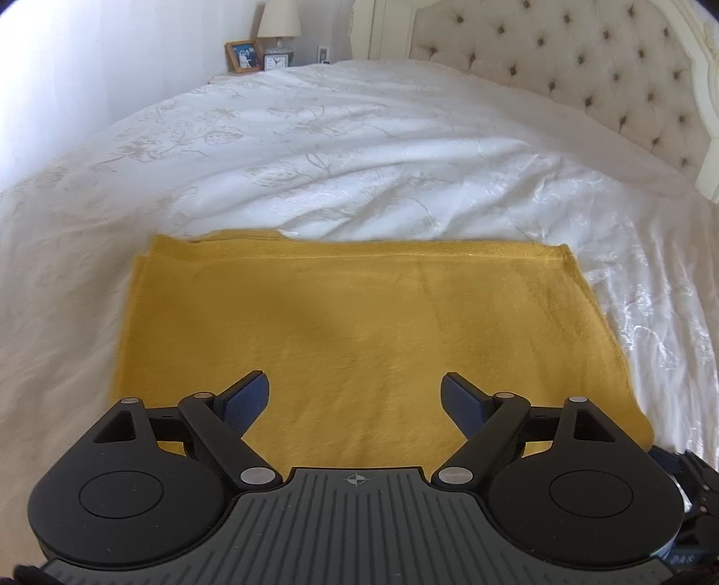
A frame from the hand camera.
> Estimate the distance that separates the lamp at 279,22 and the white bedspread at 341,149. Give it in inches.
52.5 in
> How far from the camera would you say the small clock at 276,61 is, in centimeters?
122.5 cm
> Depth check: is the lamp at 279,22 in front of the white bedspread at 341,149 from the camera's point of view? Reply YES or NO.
NO
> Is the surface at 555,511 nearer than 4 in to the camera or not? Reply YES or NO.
YES
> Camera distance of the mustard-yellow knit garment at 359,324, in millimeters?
237 mm
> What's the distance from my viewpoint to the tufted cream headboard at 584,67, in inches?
30.8 in
